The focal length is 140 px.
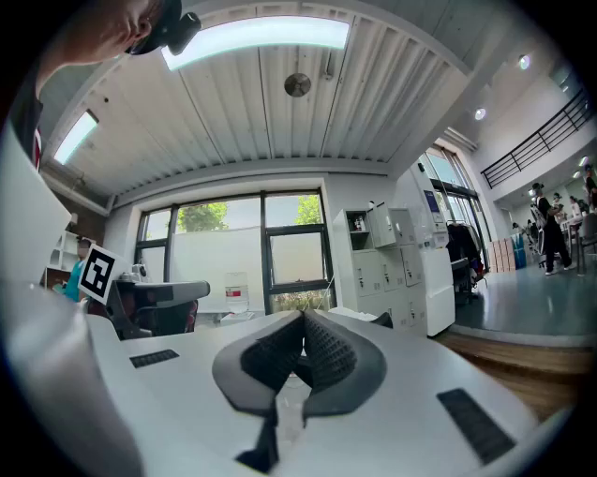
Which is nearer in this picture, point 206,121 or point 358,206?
point 206,121

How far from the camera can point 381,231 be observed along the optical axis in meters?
1.338

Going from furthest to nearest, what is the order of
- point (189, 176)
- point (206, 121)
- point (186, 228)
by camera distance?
1. point (186, 228)
2. point (189, 176)
3. point (206, 121)

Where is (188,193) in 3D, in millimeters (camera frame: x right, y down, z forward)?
(-1876, -776, 2024)

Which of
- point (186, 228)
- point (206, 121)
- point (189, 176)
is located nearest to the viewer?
point (206, 121)

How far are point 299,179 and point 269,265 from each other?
1.421m

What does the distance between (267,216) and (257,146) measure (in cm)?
107.6

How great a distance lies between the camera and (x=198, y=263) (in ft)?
6.660

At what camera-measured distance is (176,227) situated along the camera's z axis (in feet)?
7.057

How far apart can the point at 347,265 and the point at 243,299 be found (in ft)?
3.967

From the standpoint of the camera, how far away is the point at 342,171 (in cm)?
218.8

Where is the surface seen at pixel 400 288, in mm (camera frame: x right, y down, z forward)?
(1129, 547, 1322)

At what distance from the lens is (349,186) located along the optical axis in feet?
7.184

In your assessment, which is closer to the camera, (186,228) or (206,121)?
(206,121)

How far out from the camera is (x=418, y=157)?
5.728ft

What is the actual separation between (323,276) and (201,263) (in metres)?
2.002

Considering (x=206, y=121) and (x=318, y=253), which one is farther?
(x=318, y=253)

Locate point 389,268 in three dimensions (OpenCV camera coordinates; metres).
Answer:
(0.982, 0.323, 1.364)

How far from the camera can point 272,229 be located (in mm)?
2195

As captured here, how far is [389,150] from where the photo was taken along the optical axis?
6.475ft

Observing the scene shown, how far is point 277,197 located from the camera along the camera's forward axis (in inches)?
94.22

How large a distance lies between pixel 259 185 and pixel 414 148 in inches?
99.47

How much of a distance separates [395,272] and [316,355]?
5.515 ft
